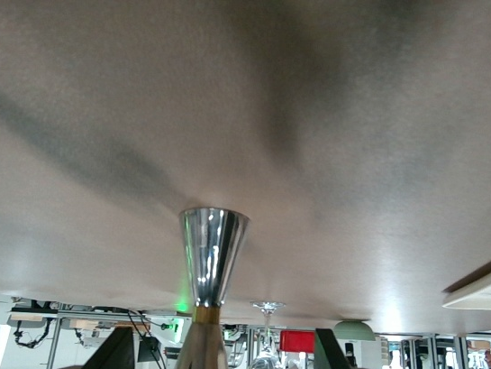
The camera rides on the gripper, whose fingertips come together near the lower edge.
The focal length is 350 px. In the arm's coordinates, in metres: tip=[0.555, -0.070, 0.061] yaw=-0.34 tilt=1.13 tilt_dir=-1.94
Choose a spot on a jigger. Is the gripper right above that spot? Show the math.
Jigger: at (210, 272)
Going straight down, the gripper lands at: (223, 352)
Gap right in the image ≈ -0.010 m
Gap up in the image ≈ -0.006 m (measured in the arm's xy plane; from this camera angle, the point appears above the landing spot)
Image right, in the arm's axes = (cos(yaw), sin(yaw)) = (cos(-0.34), sin(-0.34)) = (0.943, -0.333)
Image up, in the arm's axes = (-sin(yaw), cos(yaw)) = (0.333, 0.943)
Move = gap right × image right + gap up × image up = -0.010 × (0.943, -0.333) + (-0.006) × (0.333, 0.943) = (-0.011, -0.002) m
New position = tip + move = (0.555, -0.070) + (-0.011, -0.002) = (0.544, -0.072) m
Distance to move = √((-0.011)² + (-0.002)²) = 0.011 m
Lined up (within 0.02 m)? 0.011 < 0.02, so yes
